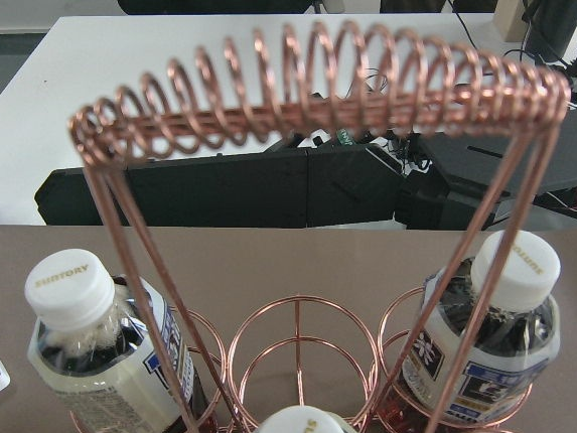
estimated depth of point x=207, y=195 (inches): 20.1
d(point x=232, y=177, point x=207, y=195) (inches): 1.4
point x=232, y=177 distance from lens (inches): 19.6
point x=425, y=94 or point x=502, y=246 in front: point x=425, y=94
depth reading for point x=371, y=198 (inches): 21.5
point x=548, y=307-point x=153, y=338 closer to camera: point x=153, y=338
